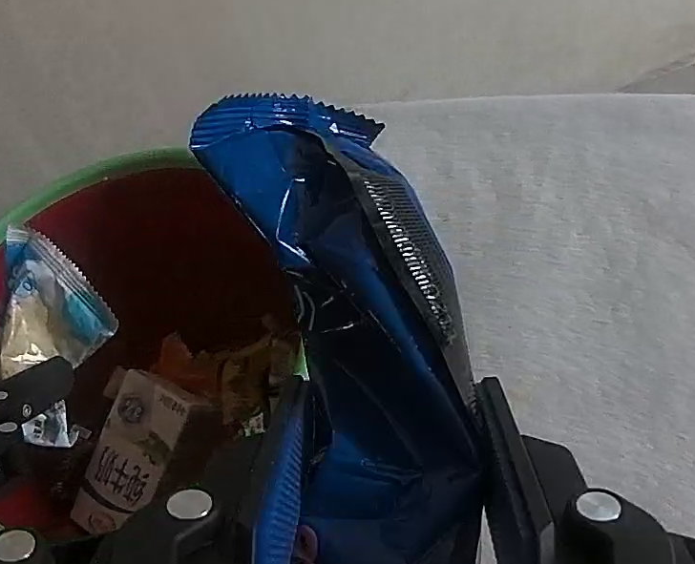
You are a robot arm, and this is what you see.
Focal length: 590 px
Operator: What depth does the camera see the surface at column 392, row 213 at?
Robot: 11.3 centimeters.
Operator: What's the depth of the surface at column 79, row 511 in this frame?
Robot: 32.9 centimeters.
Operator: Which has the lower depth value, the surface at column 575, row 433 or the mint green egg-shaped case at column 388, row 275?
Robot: I'd need a view that shows the mint green egg-shaped case, and this one doesn't.
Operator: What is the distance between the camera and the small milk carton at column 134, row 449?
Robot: 33.0 centimeters.
